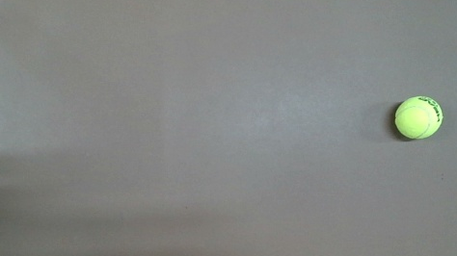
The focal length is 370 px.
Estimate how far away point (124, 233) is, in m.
0.650
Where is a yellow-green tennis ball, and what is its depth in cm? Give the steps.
Location: (418, 115)
Opposite edges: (419, 96), (419, 138)
Size in pixels = 138 - 96 = 42 px
Real size ≈ 6.4 cm
Depth = focal length × real size / size in pixels = 370 × 6.4 / 42 = 56.4 cm
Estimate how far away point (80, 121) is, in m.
0.638
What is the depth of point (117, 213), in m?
0.648
